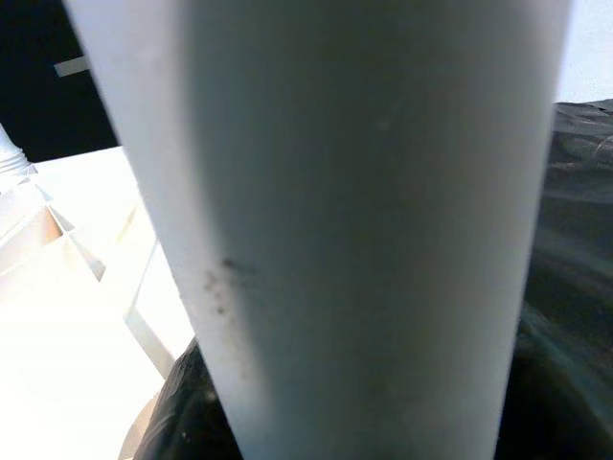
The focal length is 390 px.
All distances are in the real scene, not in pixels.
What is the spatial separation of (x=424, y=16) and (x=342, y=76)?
0.40 inches

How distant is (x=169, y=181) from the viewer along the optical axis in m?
0.051

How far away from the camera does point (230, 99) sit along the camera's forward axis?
42 millimetres

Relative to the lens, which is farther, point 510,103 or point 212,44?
point 510,103

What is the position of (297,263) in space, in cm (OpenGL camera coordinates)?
(-0.1, -0.5, -4.8)

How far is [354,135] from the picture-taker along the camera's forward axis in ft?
0.137

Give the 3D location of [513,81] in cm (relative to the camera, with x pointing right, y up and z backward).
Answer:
(3.7, 2.5, -6.8)

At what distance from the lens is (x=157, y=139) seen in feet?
0.160

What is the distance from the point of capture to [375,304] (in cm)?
5.0

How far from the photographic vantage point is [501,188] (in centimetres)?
6.9

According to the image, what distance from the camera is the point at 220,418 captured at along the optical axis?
0.062m

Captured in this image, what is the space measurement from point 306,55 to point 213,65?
1.0 centimetres

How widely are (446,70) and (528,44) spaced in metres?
0.044

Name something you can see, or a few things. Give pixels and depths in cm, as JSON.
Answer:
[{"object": "blurred leg", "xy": [354, 221], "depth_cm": 4.5}]

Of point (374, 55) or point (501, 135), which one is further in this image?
point (501, 135)

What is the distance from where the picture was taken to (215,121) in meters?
0.043

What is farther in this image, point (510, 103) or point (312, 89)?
point (510, 103)
